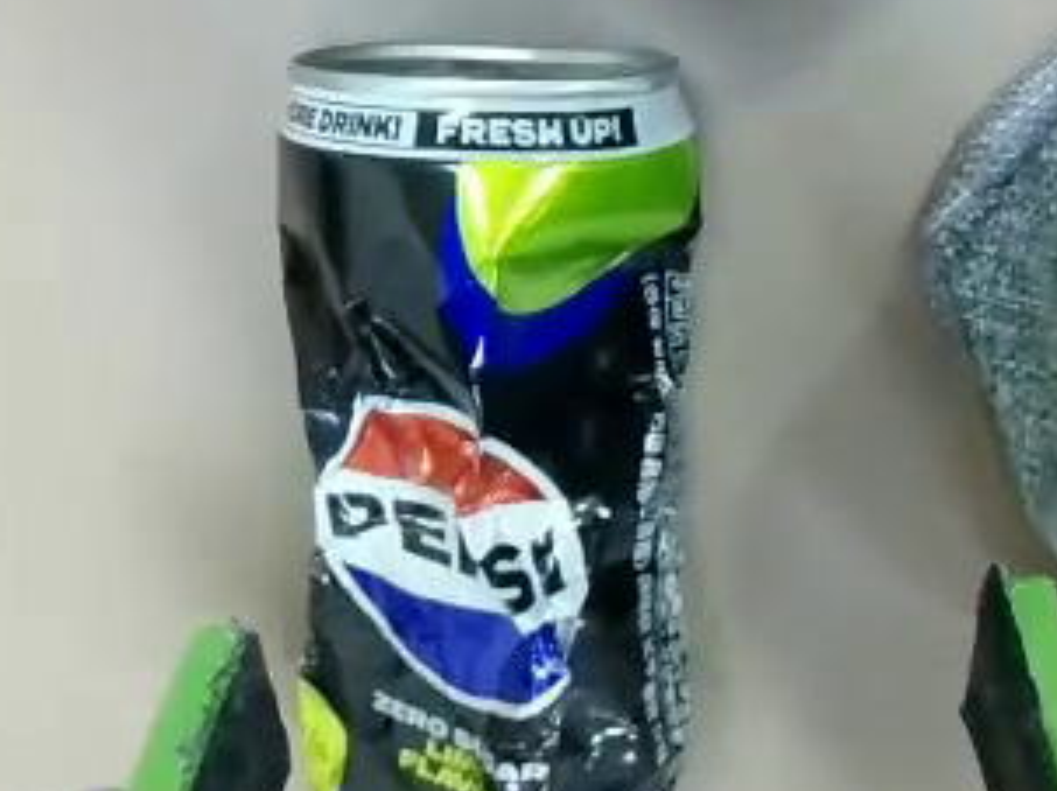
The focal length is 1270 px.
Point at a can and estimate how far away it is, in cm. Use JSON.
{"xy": [488, 201], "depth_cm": 14.5}
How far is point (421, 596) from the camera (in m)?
0.17
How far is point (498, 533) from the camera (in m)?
0.17
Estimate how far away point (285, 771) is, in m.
0.14
